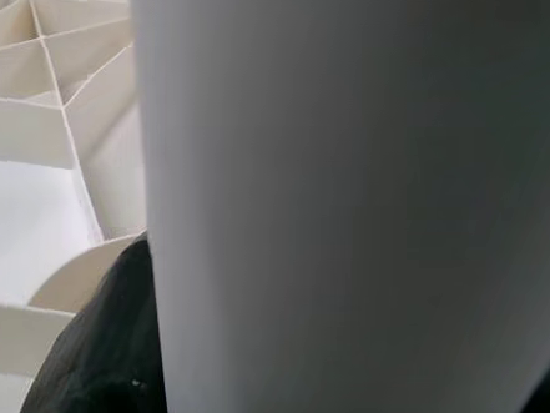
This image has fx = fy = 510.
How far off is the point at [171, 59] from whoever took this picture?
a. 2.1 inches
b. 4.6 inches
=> a
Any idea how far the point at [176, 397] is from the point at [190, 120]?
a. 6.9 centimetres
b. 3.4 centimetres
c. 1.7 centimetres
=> b
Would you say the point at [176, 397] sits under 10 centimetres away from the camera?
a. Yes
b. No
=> a
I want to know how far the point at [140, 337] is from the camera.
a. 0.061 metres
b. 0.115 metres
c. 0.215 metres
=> a
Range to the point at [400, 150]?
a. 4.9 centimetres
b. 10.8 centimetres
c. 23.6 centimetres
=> a
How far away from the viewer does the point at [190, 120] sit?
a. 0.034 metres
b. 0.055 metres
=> b
